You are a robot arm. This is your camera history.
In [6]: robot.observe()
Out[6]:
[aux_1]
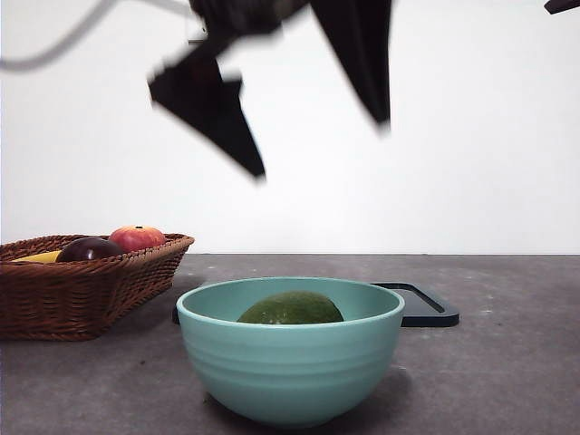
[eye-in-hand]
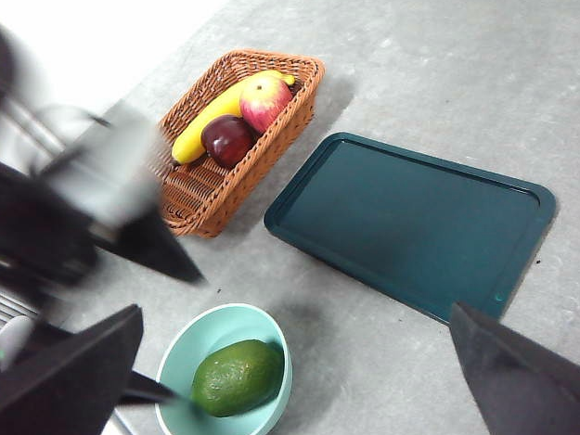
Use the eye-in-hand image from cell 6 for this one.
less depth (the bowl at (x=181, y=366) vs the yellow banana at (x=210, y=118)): the bowl
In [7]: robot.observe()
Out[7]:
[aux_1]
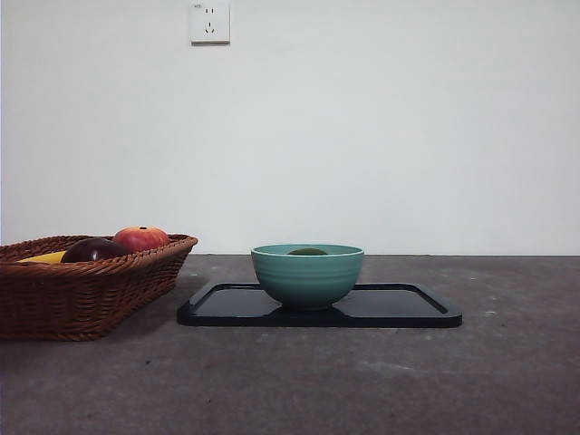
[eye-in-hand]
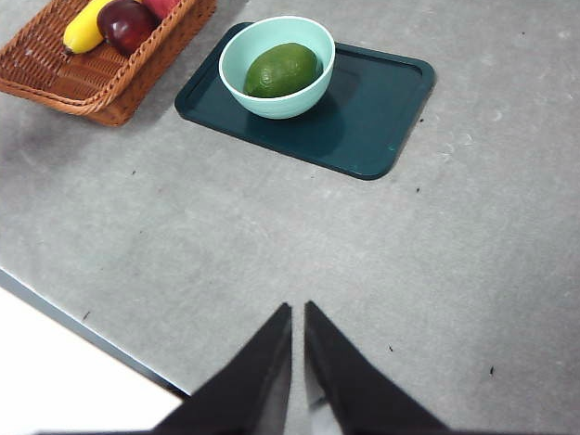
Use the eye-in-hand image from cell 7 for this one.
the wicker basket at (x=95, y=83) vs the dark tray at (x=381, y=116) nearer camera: the dark tray
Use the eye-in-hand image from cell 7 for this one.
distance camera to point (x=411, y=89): 453 mm
